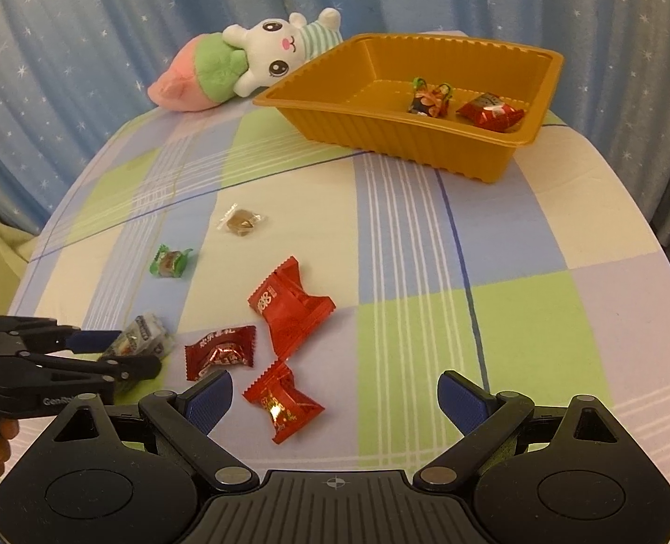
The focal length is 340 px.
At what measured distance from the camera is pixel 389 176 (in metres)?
0.303

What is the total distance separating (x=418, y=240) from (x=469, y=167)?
0.257 feet

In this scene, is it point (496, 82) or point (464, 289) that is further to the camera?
point (496, 82)

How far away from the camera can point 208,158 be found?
419 mm

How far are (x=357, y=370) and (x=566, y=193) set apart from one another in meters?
0.223

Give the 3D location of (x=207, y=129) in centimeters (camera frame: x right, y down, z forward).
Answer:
(-19.3, -21.9, 48.0)

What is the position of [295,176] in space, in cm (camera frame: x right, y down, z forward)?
(-3.9, -9.5, 33.9)

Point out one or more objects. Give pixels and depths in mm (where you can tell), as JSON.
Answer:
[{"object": "blue curtain", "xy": [79, 37]}, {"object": "orange tray", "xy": [369, 121]}, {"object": "plush rabbit", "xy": [252, 56], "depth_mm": 458}]

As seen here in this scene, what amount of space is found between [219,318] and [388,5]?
2.243 feet

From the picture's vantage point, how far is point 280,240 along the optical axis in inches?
11.44

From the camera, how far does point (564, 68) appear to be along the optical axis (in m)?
0.592

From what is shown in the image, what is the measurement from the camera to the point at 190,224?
34.3 centimetres

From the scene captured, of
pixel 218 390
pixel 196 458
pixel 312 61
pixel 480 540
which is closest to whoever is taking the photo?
pixel 480 540

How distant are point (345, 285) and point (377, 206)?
0.079m

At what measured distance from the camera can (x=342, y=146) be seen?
13.67 inches

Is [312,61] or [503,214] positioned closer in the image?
[503,214]

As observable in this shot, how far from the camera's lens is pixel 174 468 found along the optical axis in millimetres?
54

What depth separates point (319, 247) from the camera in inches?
10.74
